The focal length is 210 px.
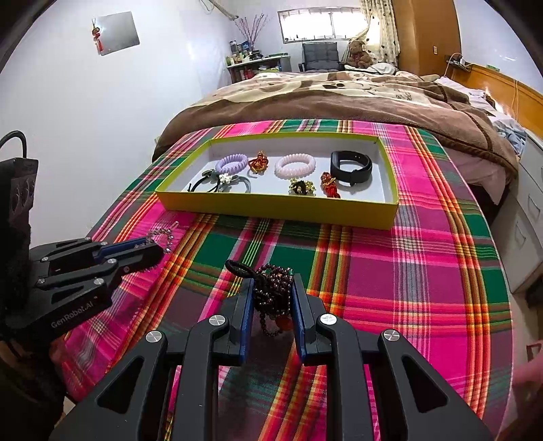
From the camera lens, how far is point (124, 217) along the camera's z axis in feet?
0.920

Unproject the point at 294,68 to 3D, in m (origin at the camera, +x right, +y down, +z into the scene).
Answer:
(0.328, -2.178, 2.231)

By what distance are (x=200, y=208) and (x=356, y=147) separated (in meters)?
0.227

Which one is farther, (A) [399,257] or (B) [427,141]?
(B) [427,141]

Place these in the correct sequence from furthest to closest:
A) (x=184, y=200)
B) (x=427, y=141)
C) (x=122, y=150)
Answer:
(x=122, y=150) → (x=427, y=141) → (x=184, y=200)

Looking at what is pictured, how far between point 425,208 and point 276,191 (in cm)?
17.6

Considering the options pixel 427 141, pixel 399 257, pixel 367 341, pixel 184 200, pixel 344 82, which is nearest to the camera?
pixel 367 341

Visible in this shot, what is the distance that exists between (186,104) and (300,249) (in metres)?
2.113

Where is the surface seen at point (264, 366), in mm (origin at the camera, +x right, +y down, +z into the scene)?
(-4, 95, 119)

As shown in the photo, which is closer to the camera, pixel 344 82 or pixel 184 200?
pixel 184 200

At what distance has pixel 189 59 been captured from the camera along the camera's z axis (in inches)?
59.58

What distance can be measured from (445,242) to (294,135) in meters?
0.247

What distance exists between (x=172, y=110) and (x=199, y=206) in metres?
1.859

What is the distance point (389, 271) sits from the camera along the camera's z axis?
5.91 inches

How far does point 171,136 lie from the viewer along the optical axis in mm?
814

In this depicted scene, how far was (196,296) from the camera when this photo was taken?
0.549 feet

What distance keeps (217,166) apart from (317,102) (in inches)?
23.73

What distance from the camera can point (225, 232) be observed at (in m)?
0.215

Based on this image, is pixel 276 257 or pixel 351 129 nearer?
pixel 276 257

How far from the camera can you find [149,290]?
0.584ft

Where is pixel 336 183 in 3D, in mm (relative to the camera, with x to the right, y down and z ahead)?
(78, -53, 234)

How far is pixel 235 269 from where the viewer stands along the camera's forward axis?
0.370 feet

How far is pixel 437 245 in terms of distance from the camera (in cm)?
15.1
